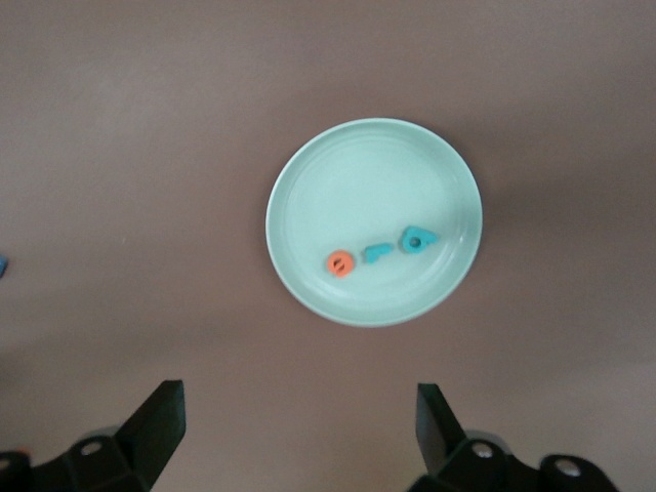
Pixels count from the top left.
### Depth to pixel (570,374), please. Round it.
45cm

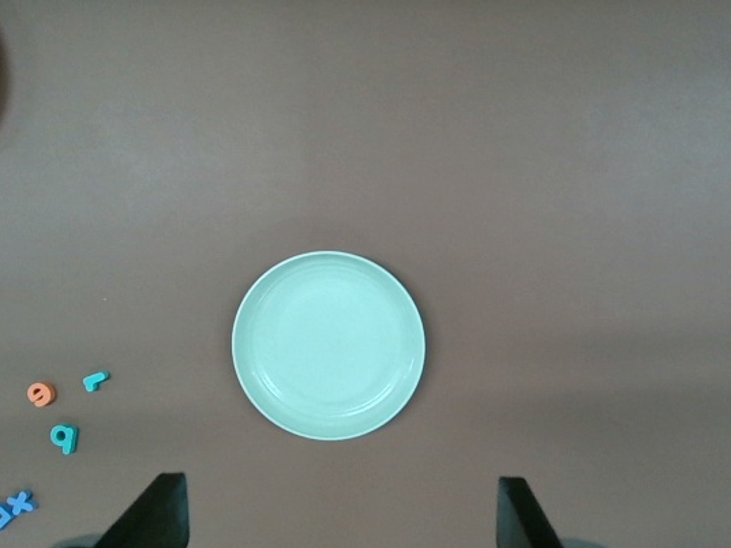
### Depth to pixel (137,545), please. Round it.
12cm

